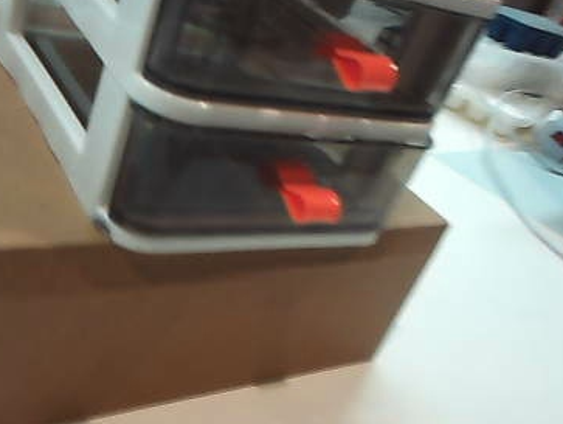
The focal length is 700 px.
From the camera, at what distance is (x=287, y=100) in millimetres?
253

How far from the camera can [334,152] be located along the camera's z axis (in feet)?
0.917

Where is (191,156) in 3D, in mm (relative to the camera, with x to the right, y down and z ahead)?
(-31, -19, 239)

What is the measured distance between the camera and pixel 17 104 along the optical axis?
0.968 feet

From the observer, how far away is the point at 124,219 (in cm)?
23.7

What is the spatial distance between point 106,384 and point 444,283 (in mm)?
288

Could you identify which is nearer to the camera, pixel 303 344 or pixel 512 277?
pixel 303 344

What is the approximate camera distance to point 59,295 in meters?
0.238

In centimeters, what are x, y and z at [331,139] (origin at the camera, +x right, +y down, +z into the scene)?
(1.9, -2.8, 27.3)

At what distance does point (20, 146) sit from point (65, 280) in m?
0.065

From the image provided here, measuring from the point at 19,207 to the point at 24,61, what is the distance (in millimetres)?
93

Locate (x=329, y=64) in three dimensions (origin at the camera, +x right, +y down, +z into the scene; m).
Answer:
(0.017, -0.052, 0.253)

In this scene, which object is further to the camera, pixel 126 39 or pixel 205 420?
pixel 205 420

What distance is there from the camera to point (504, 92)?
2.959 feet

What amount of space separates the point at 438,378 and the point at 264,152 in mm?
207

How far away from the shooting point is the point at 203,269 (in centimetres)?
27.6

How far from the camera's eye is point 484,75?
882 mm

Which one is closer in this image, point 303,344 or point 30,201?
point 30,201

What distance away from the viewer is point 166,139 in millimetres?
229

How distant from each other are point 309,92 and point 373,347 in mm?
179

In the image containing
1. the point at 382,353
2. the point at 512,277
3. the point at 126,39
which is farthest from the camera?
the point at 512,277

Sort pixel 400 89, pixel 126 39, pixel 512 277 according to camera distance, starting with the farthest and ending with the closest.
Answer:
1. pixel 512 277
2. pixel 400 89
3. pixel 126 39
